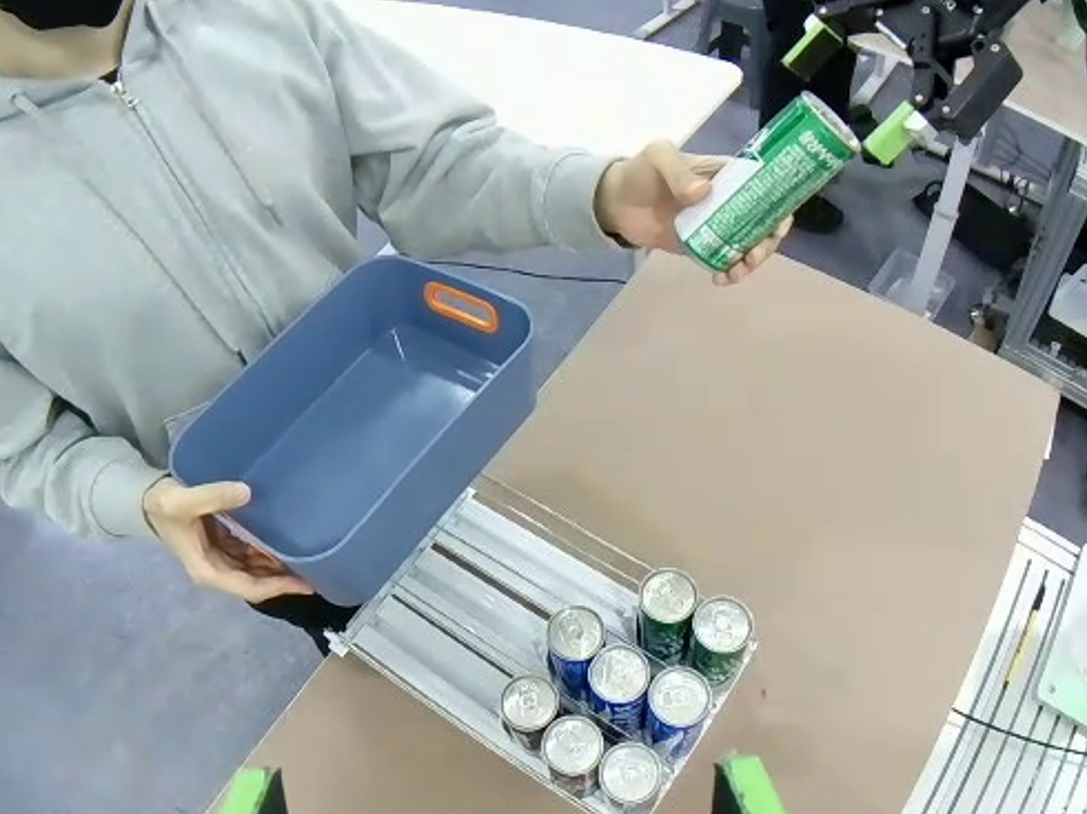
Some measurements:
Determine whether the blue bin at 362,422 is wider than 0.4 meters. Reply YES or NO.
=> NO
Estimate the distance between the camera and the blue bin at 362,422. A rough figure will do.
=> Its depth is about 0.71 meters.
